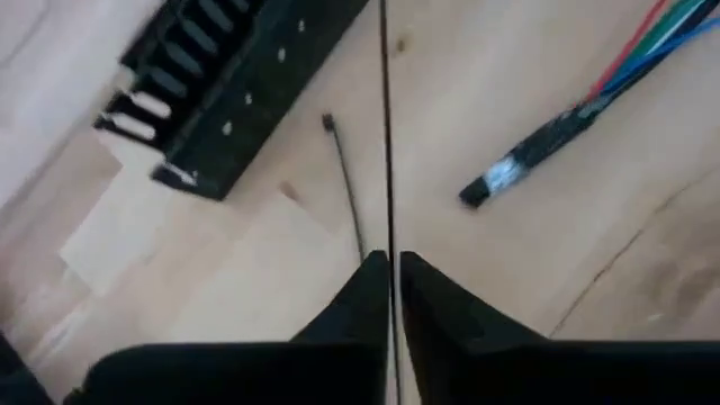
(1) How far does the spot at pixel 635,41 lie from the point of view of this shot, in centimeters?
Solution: 18.7 centimeters
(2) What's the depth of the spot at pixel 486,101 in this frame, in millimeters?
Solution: 194 millimeters
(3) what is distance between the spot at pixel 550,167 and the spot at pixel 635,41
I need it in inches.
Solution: 3.2 inches
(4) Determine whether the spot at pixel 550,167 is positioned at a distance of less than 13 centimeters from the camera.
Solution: no
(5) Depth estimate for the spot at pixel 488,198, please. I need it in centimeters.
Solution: 18.6 centimeters
